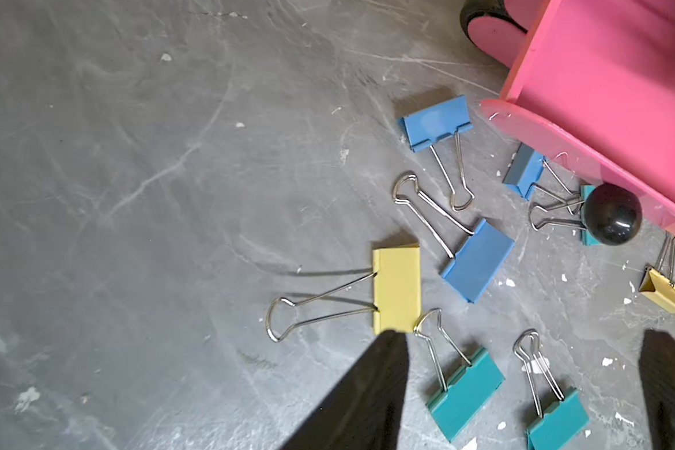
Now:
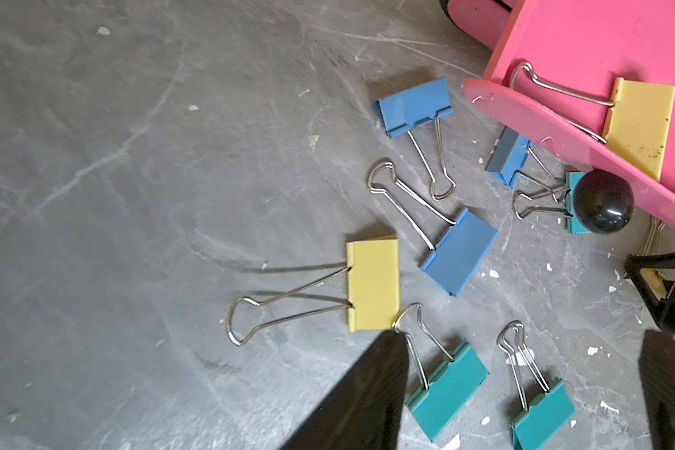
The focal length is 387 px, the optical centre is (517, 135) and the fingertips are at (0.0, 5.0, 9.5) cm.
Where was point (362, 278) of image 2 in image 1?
[386, 283]
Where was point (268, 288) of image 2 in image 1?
[302, 291]
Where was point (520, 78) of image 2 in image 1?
[534, 97]
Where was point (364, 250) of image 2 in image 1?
[389, 257]
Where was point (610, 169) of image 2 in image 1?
[619, 183]
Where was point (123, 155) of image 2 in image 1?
[179, 168]
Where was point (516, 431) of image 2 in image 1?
[531, 438]
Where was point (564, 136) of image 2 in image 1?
[575, 152]
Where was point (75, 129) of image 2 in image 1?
[141, 144]
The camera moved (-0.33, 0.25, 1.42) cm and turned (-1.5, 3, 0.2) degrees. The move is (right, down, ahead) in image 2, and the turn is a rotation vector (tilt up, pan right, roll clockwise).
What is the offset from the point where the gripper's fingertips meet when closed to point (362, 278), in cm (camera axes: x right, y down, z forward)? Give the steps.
Same point in image 1: (386, 283)
Lens distortion: small
Corrected for the turn = (386, 283) rotated by (1.5, -3, -0.2) degrees = (365, 275)
Parallax in x = 365 - 362 = 3 px, too small to triangulate
Depth ≈ 23.9 cm
Right of the camera ≈ -9.6 cm
Down from the camera ≈ 8.3 cm
Offset = (right, down, depth) - fingertips = (-9.6, 8.3, 23.9) - (0.0, 5.0, 9.5) = (-9.6, 3.3, 14.4) cm
Is that point where the fingertips would close? no
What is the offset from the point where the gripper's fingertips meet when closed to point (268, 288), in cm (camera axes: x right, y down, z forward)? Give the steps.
Same point in image 1: (302, 291)
Lens distortion: small
Corrected for the turn = (302, 291) rotated by (1.5, -3, -0.2) degrees = (278, 285)
Parallax in x = 278 - 268 = 10 px
Pixels from centre = 278 - 517 = -239 px
Depth = (focal length × move right - pixels from centre × move ahead) / parallax = (387 × (-0.33) - (-239) × 1.42) / 10 = (-127.71 - (-339.38)) / 10 = 211.67 / 10 = 21.2 cm
Right of the camera ≈ -13.7 cm
Down from the camera ≈ 7.9 cm
Offset = (right, down, depth) - fingertips = (-13.7, 7.9, 21.2) - (0.0, 5.0, 9.5) = (-13.7, 2.9, 11.7) cm
Is that point where the fingertips would close? no
